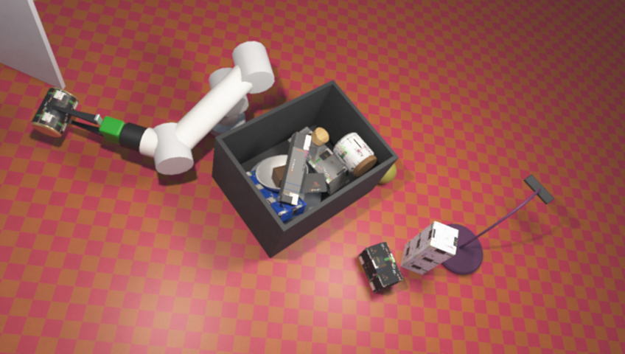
the cylinder seen at <320, 136> distance from viewpoint = 1.3 metres
sensor-to-card seen at <313, 183> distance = 1.2 metres
line length the box seen at <294, 169> to the cylinder seen at <320, 136> = 0.2 metres
depth of the spot at pixel <376, 273> = 1.3 metres
measured distance the card seen at <313, 183> to the spot at pixel <254, 104> = 0.4 metres
depth to the box seen at <294, 169> = 1.2 metres
larger camera distance the spot at pixel <169, 342> or the spot at pixel <590, 336> = the spot at pixel <590, 336>
